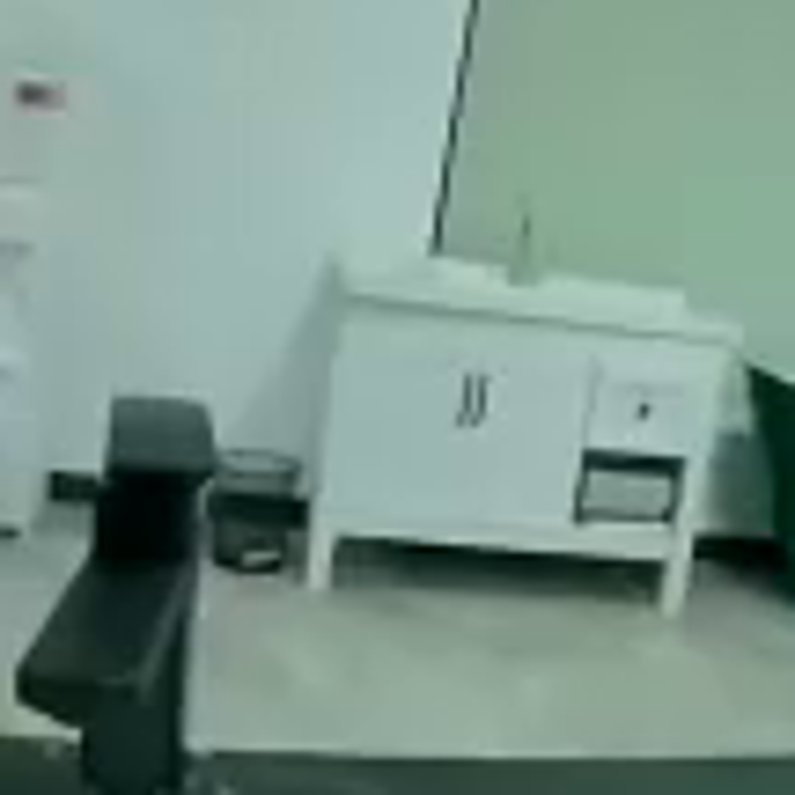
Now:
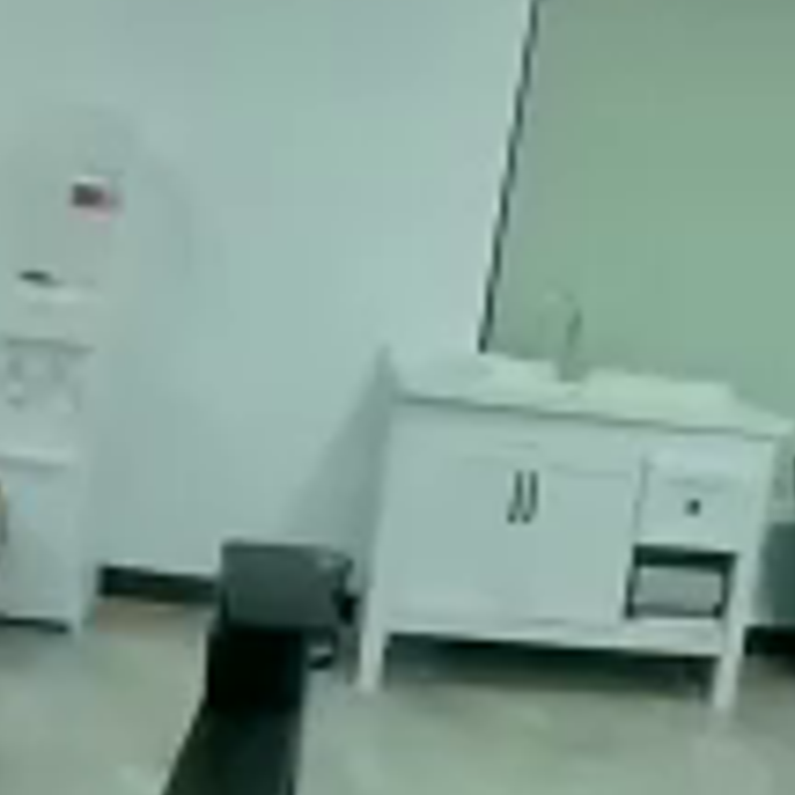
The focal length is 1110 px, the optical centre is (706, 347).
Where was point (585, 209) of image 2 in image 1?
[538, 111]
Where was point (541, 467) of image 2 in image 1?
[491, 370]
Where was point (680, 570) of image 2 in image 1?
[630, 475]
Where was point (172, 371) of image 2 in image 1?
[120, 273]
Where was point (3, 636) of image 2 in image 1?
out of view
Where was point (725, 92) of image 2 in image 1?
out of view
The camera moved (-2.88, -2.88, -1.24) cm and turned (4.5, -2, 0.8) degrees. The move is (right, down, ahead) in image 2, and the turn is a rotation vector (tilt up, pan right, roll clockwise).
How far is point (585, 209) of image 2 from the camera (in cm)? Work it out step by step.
In image 1: (538, 111)
Lens distortion: small
With the camera's turn undone = (538, 111) rotated by (-4.5, 2, -0.8) degrees = (577, 204)
Parallax in x = 577 − 585 = -8 px, too small to triangulate
Depth by eye ≈ 362.9 cm
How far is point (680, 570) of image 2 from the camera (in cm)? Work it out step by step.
In image 1: (630, 475)
Lens distortion: small
With the camera's turn undone = (630, 475) rotated by (-4.5, 2, -0.8) degrees = (671, 565)
Parallax in x = 671 − 680 = -9 px, too small to triangulate
Depth by eye ≈ 314.4 cm
